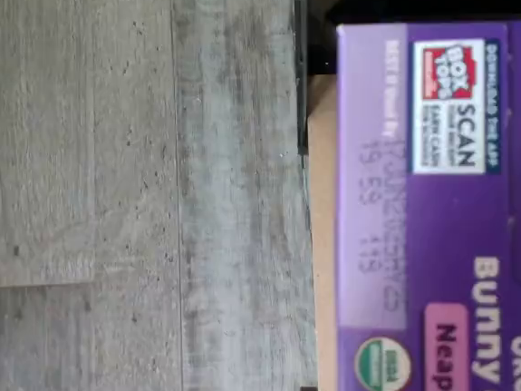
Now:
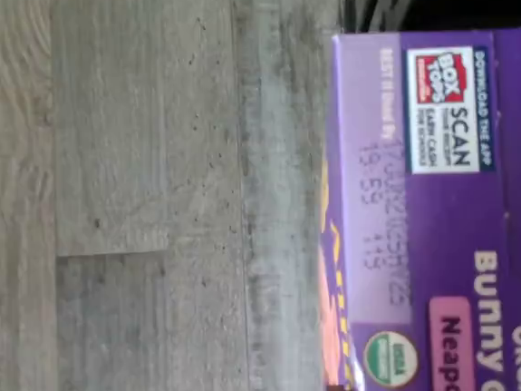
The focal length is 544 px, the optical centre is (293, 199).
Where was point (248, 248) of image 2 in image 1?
[186, 278]
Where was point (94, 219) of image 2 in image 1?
[13, 246]
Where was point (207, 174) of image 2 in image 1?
[140, 195]
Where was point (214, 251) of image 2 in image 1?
[147, 282]
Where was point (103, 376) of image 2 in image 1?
out of view
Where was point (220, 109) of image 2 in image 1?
[157, 122]
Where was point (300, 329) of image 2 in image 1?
[243, 372]
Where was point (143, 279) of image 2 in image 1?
[66, 315]
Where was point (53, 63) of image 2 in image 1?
out of view
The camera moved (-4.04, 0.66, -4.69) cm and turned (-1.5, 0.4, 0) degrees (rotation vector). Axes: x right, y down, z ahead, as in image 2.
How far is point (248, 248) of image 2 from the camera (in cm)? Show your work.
In image 1: (186, 278)
Lens distortion: small
Without the rotation = (186, 278) rotated by (1.5, -0.4, 0) degrees = (182, 264)
Disparity in x = 182 - 248 = -66 px
Pixels from centre = 182 - 293 = -111 px
Depth = (focal length * move right - pixels from centre * move ahead) / disparity = (544 * (-4.04) - (-111) * (-4.69)) / (-66) = (-2197.76 - 520.59) / (-66) = -2718.35 / (-66) = 41.2 cm
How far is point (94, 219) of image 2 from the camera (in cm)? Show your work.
In image 1: (13, 246)
Lens distortion: small
Without the rotation = (13, 246) rotated by (1.5, -0.4, 0) degrees = (9, 232)
Disparity in x = 9 - 94 = -85 px
Pixels from centre = 9 - 293 = -284 px
Depth = (focal length * move right - pixels from centre * move ahead) / disparity = (544 * (-4.04) - (-284) * (-4.69)) / (-85) = (-2197.76 - 1331.96) / (-85) = -3529.72 / (-85) = 41.5 cm
